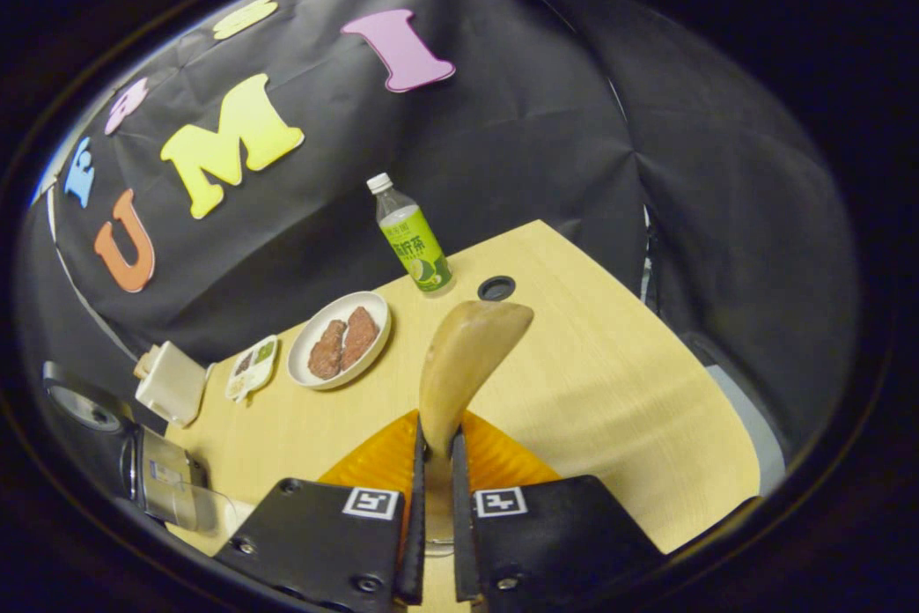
Question: Which image half, right or left, should the arm drop a lid in so it shares a side with the small snack packet at (251, 367)?
Answer: left

Question: In a horizontally flipped copy of this photo, is the small snack packet at (251, 367) to the right or left of the green bottle at (410, 237)?
Answer: right

Question: Going from the bottom of the image toward the top, which do you get to later: the green bottle at (410, 237) or the small snack packet at (251, 367)?
Answer: the green bottle

